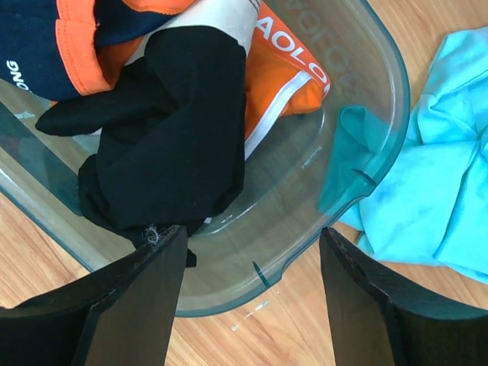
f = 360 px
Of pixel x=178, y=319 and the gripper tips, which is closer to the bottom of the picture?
pixel x=178, y=319
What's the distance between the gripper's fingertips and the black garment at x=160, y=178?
around 93 mm
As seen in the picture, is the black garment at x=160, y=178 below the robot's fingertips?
no
